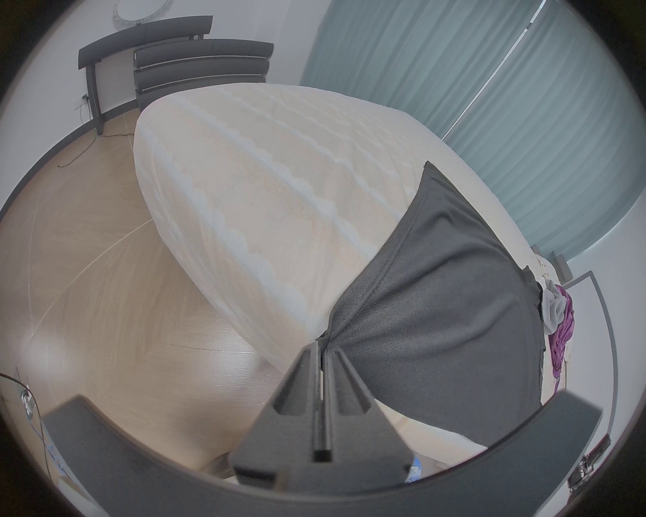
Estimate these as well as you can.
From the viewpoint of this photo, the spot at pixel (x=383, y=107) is 67.0 centimetres away.
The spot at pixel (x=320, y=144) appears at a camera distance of 20.5 centimetres.
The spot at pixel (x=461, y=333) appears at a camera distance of 13.6 centimetres.
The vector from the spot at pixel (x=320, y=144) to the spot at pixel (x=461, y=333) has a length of 27.2 centimetres.
